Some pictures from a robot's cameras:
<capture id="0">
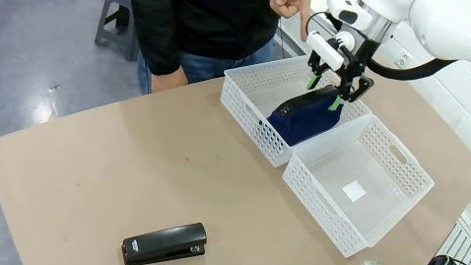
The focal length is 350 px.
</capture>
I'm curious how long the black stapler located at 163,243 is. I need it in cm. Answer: Roughly 11.6 cm.
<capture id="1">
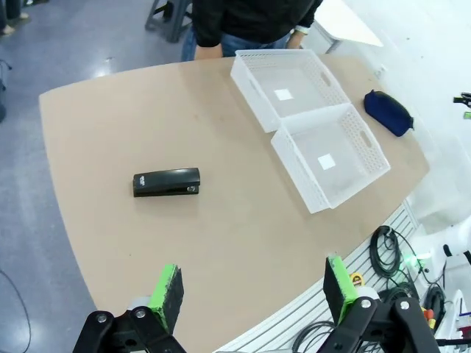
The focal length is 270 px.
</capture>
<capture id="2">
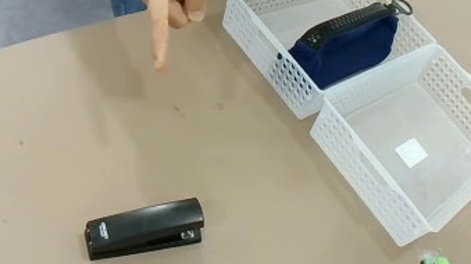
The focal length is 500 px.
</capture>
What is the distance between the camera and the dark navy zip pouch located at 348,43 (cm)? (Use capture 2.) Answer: I'd say 70.1 cm.
